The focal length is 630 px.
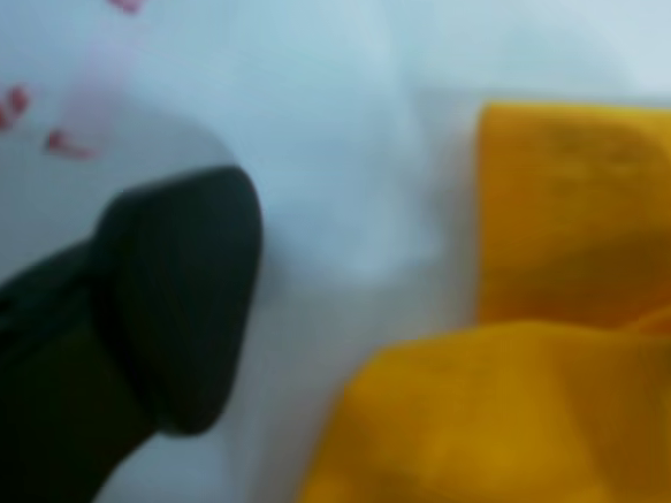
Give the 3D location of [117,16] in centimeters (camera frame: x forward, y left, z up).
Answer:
(15.7, 4.7, 5.3)

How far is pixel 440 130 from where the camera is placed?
0.143 metres

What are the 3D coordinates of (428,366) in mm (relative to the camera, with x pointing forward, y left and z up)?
(107, -16, -20)

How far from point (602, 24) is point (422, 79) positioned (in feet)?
0.150

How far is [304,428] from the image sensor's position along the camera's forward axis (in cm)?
13.6

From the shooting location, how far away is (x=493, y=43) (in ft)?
0.469

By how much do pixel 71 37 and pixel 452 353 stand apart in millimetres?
112

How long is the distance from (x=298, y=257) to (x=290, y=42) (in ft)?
0.165

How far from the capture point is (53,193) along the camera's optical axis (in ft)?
0.495

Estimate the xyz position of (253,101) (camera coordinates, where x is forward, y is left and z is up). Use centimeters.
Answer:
(15.0, 1.7, 3.4)

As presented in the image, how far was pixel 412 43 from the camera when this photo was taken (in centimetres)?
14.7

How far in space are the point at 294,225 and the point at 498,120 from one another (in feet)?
0.165

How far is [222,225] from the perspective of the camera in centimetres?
10.4

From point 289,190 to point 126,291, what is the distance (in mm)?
68

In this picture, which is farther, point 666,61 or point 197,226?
point 666,61

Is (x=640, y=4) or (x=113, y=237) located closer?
(x=113, y=237)

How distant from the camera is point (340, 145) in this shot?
0.146 meters

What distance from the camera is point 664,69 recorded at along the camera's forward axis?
0.445 ft

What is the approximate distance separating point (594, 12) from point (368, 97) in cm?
5.8

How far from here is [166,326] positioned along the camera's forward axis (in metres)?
0.089

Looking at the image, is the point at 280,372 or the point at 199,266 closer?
the point at 199,266
